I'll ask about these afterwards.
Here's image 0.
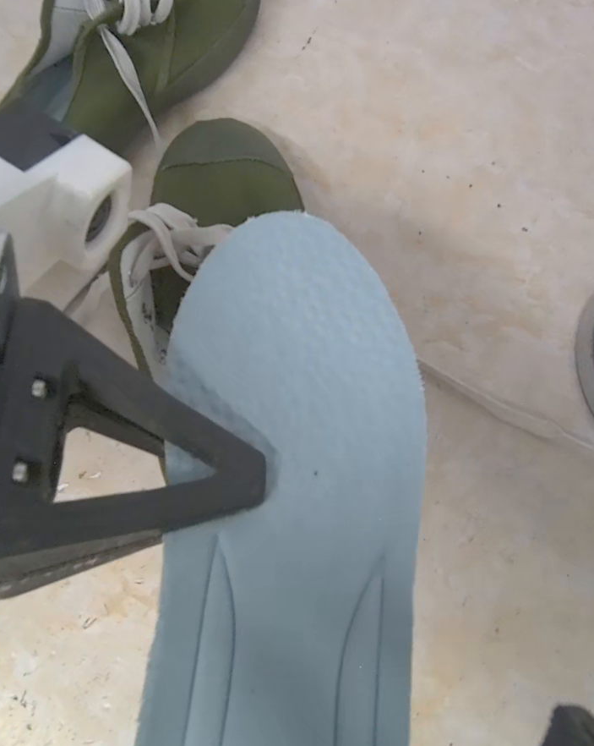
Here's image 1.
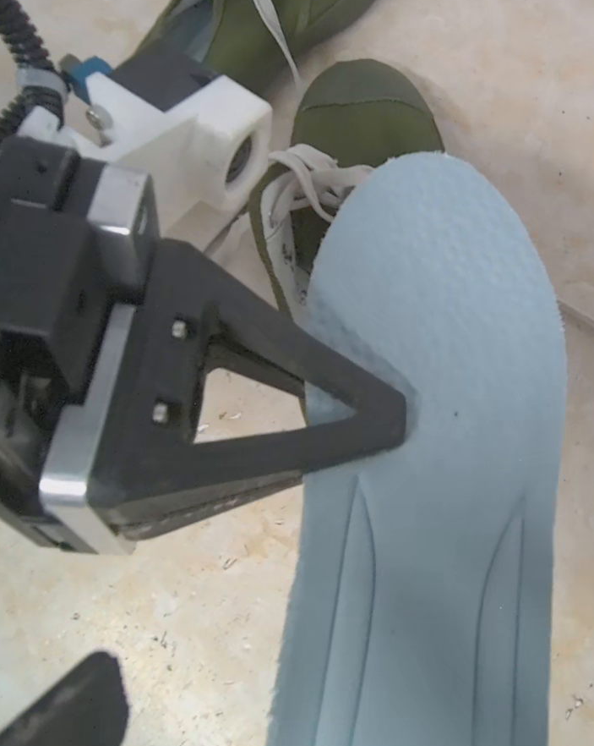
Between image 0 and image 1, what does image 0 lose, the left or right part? left
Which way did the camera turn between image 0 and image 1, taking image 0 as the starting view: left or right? left
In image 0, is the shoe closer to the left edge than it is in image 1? yes
